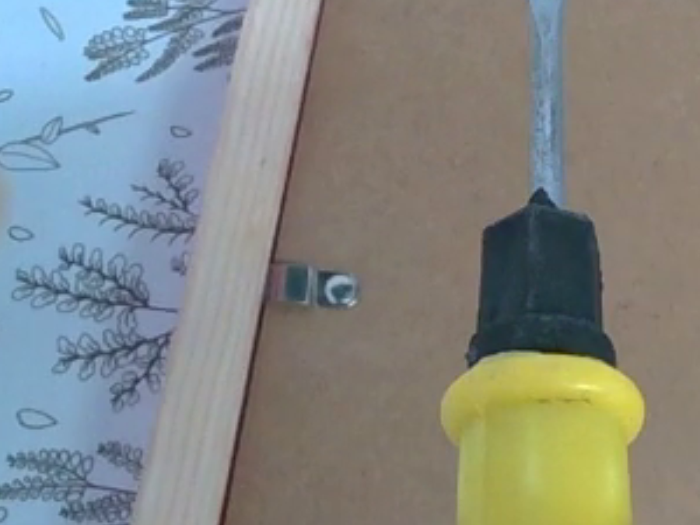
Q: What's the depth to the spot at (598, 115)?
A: about 8.6in
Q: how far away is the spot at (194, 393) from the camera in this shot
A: about 7.7in
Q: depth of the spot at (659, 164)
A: about 8.6in
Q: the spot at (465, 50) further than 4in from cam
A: yep
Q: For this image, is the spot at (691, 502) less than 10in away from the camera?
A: yep
